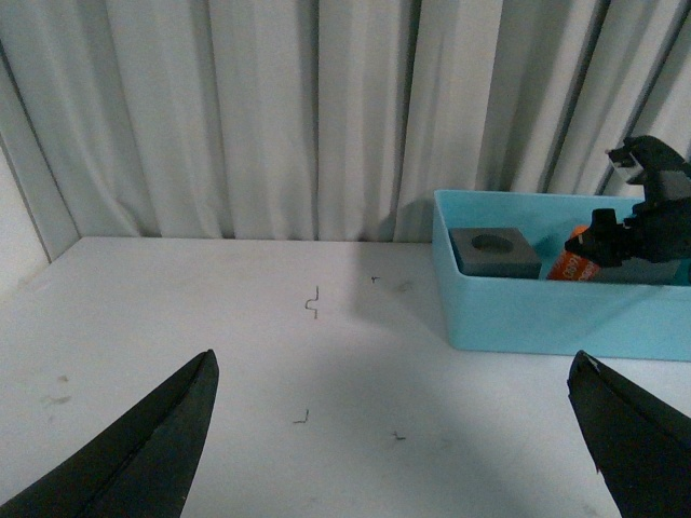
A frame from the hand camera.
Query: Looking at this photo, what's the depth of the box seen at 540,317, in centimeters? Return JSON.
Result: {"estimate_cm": 44.3}
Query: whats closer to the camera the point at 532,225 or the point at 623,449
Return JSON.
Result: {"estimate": "point at 623,449"}
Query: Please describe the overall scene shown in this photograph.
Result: A pale tabletop with a few small dark marks stands before a light grey curtain. At the right is a light blue open container holding dark grey blocks and an orange object, with a black robotic gripper reaching into it. Two dark gripper fingers extend into view from the lower edge of the image.
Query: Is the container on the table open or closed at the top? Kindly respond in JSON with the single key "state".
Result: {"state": "open"}
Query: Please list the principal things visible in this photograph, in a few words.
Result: Table, curtain, blue container, grey blocks, orange object, black grippers
